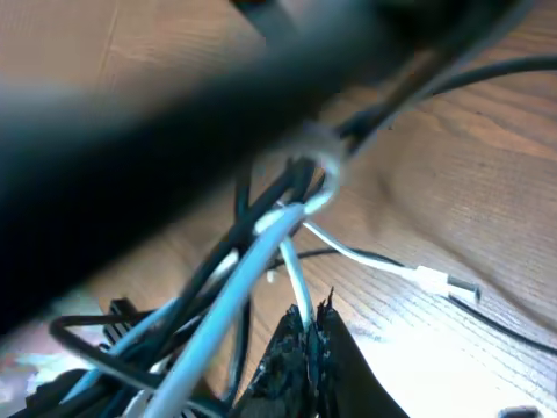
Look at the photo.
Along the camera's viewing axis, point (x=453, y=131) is 30 cm out.
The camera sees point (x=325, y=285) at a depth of 37 cm.
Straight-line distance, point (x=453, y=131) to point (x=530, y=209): 9 cm.
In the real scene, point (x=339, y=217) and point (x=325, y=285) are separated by 7 cm, point to point.
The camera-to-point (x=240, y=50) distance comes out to 50 cm.
